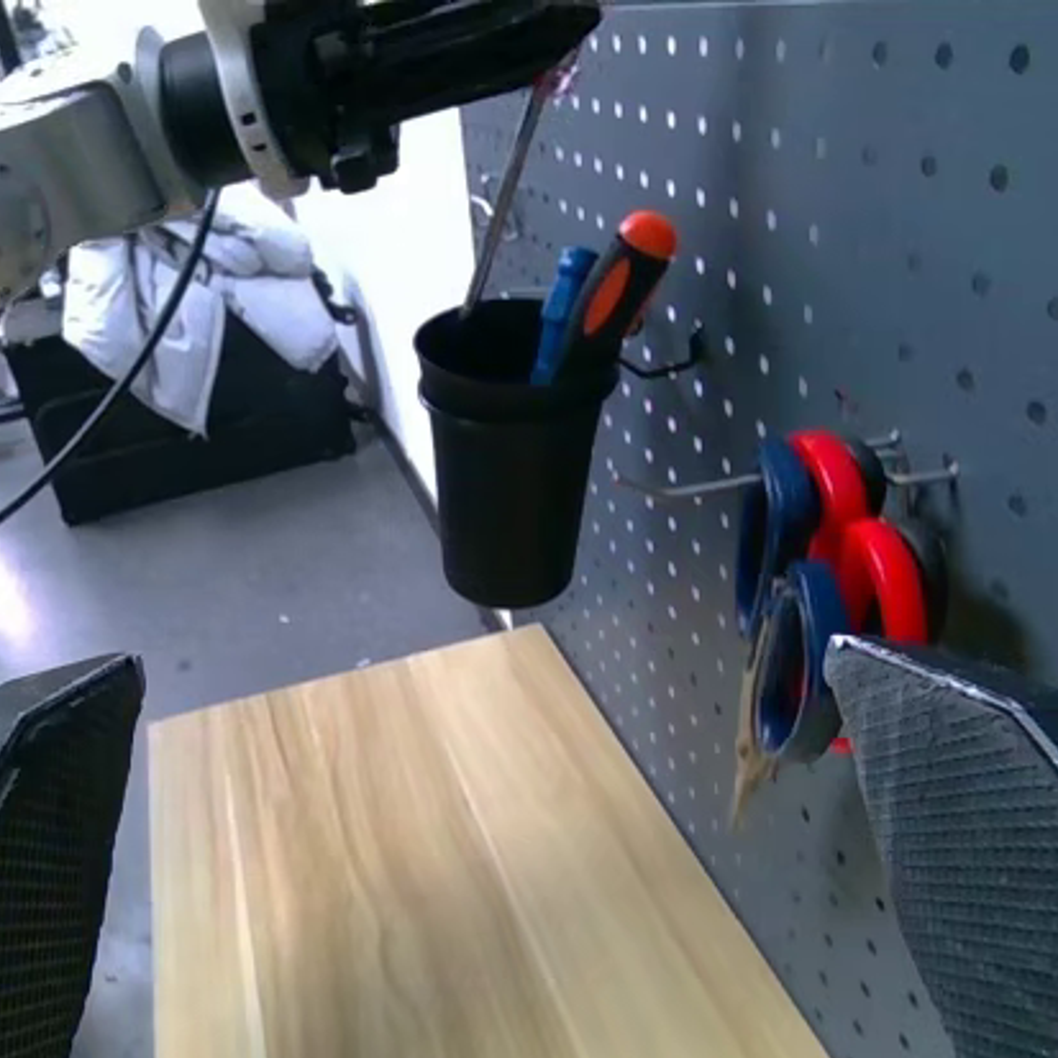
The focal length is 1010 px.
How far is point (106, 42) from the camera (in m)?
0.33
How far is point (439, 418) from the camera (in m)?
0.40
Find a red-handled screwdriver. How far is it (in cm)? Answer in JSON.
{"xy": [623, 280], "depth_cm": 35.2}
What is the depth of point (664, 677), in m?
0.53
